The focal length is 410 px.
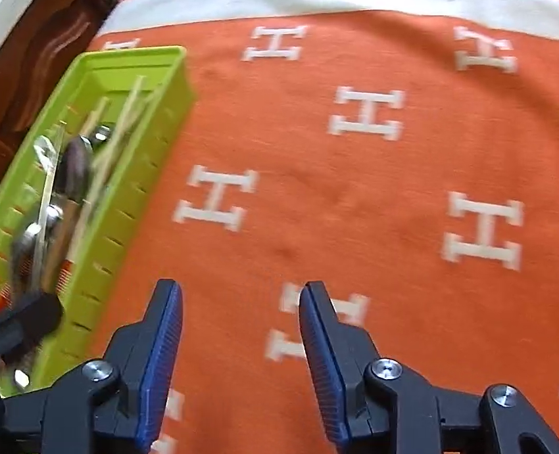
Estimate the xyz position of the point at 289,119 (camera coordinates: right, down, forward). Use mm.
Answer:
(7, -74, 274)

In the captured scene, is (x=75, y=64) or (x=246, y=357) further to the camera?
(x=75, y=64)

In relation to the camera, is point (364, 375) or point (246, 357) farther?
point (246, 357)

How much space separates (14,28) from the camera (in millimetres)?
377

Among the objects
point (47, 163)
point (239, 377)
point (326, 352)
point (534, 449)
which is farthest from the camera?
point (47, 163)

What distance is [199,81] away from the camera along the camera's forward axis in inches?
12.32

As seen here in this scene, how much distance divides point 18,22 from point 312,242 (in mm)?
452

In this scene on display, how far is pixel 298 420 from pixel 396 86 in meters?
0.223

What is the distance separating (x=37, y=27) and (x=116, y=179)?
14.10 inches

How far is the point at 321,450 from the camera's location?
0.621ft

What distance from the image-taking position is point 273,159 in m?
0.265

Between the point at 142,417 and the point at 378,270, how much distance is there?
17.2 cm

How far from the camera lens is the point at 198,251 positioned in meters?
0.252

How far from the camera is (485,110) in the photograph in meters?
0.241

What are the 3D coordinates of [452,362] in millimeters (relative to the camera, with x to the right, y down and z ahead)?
(92, 72, 192)

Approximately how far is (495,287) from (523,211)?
0.050 meters

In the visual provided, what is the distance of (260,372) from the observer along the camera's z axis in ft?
0.702

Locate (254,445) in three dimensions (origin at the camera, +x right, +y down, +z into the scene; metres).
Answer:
(-0.011, 0.119, 0.198)

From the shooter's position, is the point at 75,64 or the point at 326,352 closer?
the point at 326,352

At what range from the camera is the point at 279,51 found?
30.3 cm

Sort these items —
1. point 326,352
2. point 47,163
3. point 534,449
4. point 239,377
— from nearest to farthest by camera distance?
1. point 534,449
2. point 326,352
3. point 239,377
4. point 47,163

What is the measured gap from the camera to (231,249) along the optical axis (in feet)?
0.812

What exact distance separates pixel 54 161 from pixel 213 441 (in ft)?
0.780
